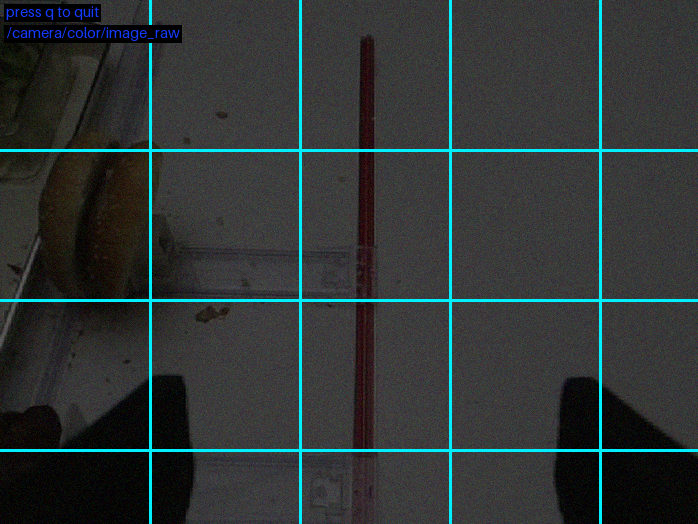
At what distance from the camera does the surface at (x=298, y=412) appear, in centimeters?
about 35.8 cm
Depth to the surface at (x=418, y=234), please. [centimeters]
about 42.8 cm
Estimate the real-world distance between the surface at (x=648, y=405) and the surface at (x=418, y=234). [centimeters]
about 16.3 cm
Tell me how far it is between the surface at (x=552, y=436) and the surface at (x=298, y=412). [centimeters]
about 13.2 cm
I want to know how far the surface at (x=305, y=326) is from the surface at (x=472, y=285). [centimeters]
about 10.3 cm
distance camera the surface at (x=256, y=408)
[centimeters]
about 36.0 cm
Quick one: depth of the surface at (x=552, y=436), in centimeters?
about 35.4 cm
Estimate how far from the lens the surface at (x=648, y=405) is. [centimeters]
about 36.4 cm
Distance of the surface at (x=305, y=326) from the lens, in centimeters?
about 38.9 cm
